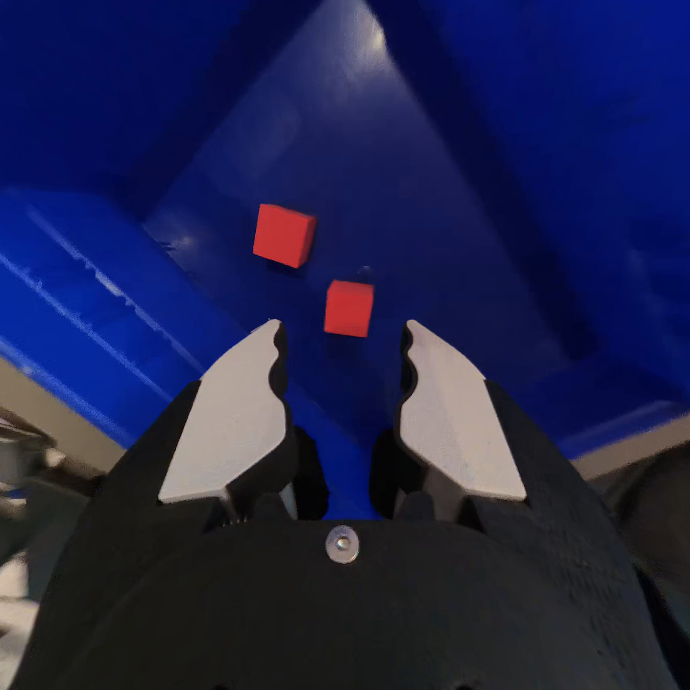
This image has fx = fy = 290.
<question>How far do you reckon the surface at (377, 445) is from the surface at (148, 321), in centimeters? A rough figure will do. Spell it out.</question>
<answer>Eighteen centimetres</answer>
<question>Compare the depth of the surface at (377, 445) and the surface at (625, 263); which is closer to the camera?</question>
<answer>The surface at (625, 263)</answer>
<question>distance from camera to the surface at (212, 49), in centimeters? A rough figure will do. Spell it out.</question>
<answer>Fourteen centimetres</answer>
